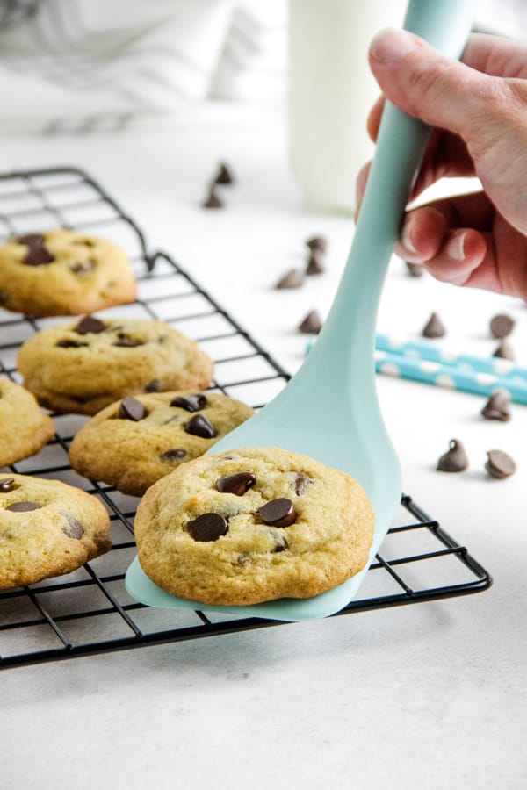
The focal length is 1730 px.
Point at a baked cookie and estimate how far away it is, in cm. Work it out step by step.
Location: (252, 527)
Opposite edges: (136, 534), (373, 520)
Span in the image = √((373 - 136)² + (534 - 520)²) = 237 px
Actual span ≈ 7.4 cm
Depth = focal length · actual span / span in the image = 1730 · 7.4 / 237 = 54.0 cm
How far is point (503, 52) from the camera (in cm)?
67.1
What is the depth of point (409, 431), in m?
0.699
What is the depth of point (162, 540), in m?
0.540
